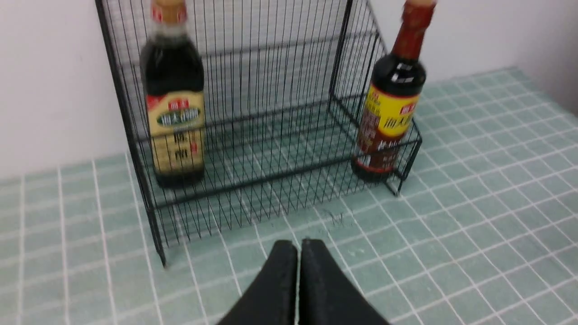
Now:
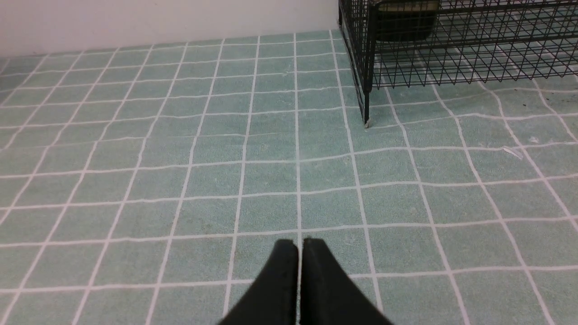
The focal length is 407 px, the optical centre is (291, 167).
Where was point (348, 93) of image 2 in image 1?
[148, 232]
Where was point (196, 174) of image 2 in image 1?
out of view
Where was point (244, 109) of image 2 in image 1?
[59, 268]
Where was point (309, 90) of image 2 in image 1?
[114, 233]
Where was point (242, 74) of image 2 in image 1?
[50, 223]
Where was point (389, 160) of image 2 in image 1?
[184, 300]
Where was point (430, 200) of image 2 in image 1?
out of view
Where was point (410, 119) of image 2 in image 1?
[198, 253]
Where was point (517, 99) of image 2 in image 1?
[271, 218]
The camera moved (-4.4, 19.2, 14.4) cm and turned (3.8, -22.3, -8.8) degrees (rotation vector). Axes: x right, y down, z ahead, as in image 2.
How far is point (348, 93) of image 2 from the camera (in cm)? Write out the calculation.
Same point in image 1: (148, 232)
Lens distortion: small
With the camera's turn undone = (148, 232) rotated by (-3.8, 22.3, 8.8) degrees = (301, 246)
Disparity in y = 246 - 93 = 153 px
Pixels from centre = 246 - 167 = 79 px
Depth = (focal length × move down - pixels from centre × move ahead) / disparity = (407 × 19.2 - 79 × 14.4) / 153 = (7814.4 - 1137.6) / 153 = 6676.8 / 153 = 43.6 cm
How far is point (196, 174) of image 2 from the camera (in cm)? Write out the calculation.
Same point in image 1: out of view, so can't triangulate
Estimated depth ≈ 35.3 cm
